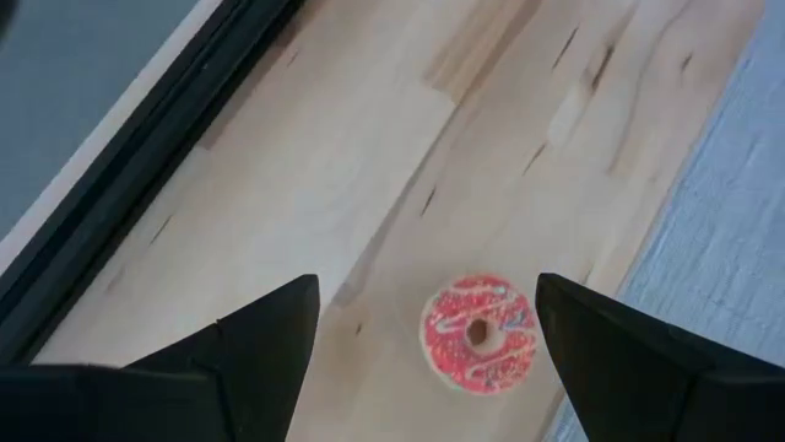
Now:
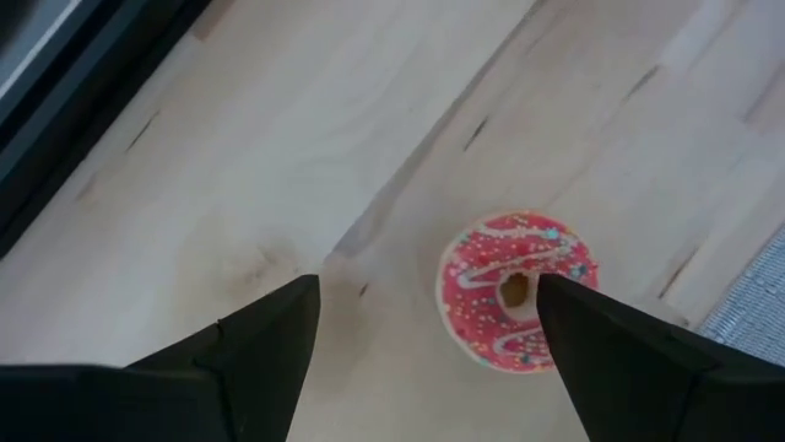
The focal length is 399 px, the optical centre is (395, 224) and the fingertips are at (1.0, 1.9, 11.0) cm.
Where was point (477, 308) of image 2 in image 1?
[451, 347]
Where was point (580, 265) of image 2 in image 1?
[521, 311]
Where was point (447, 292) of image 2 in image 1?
[428, 337]
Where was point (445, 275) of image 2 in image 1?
[427, 324]
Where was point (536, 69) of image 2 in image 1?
[464, 153]
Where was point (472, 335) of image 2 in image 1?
[449, 368]
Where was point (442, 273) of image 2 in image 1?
[424, 322]
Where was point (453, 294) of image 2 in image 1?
[433, 337]
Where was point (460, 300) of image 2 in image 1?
[439, 342]
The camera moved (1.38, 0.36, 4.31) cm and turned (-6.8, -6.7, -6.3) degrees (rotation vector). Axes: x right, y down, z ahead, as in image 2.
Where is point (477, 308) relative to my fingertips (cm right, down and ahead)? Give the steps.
In image 1: (451, 347)
Lens distortion: small, but there's too little parallax to triangulate reliably
Depth by eye ~ 12.8 cm
Right of the camera = (x - centre x) * depth / focal length = (477 - 395) * 12.8 / 399 = 2.6 cm
Down from the camera = (y - centre y) * depth / focal length = (308 - 224) * 12.8 / 399 = 2.7 cm
Offset = (right, down, depth) - fingertips = (2.6, 2.7, 12.8) - (1.0, 1.9, 11.0) = (1.6, 0.8, 1.8) cm
Between the fingers? maybe
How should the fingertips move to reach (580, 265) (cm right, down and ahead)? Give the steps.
In image 1: (521, 311)
Lens distortion: too large to triangulate
Depth by eye ~ 12.7 cm
Right of the camera = (x - centre x) * depth / focal length = (580 - 395) * 12.7 / 399 = 5.9 cm
Down from the camera = (y - centre y) * depth / focal length = (265 - 224) * 12.7 / 399 = 1.3 cm
Offset = (right, down, depth) - fingertips = (5.9, 1.3, 12.7) - (1.0, 1.9, 11.0) = (4.9, -0.6, 1.7) cm
Between the fingers? no
